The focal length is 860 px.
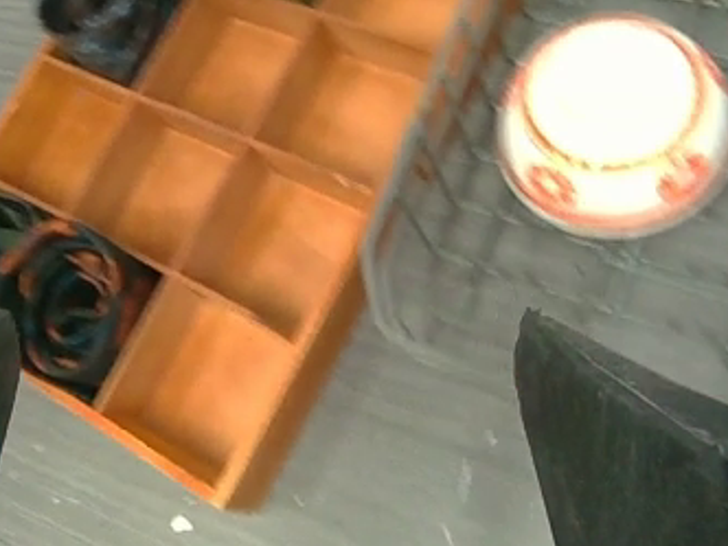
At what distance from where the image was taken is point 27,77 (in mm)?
523

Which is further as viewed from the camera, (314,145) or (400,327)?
(314,145)

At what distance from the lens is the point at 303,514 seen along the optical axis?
447 millimetres

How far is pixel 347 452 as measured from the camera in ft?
1.477

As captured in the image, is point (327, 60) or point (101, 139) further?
point (101, 139)

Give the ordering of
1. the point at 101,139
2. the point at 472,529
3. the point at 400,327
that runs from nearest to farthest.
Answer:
the point at 472,529
the point at 400,327
the point at 101,139

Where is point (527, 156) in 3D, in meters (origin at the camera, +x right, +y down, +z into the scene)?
(0.077, -0.056, 0.420)

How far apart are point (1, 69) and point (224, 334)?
28.5 cm

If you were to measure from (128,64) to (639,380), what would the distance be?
0.441 metres

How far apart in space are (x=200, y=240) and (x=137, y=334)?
60mm

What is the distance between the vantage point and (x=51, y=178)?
21.46 inches

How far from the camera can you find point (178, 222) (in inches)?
20.10

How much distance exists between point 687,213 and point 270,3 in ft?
0.837

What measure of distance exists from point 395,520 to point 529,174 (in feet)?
0.595

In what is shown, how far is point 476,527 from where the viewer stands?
1.388ft

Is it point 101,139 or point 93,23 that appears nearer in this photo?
point 93,23

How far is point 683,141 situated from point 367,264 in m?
0.151

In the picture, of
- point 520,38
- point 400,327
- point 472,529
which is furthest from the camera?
point 520,38

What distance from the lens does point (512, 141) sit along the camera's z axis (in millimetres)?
428

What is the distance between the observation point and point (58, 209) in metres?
0.487

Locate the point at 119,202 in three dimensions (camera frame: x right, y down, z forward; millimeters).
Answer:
(-149, -43, 512)

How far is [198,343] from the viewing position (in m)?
0.484

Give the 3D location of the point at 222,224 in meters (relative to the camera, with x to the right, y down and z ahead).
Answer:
(-0.078, -0.027, 0.471)
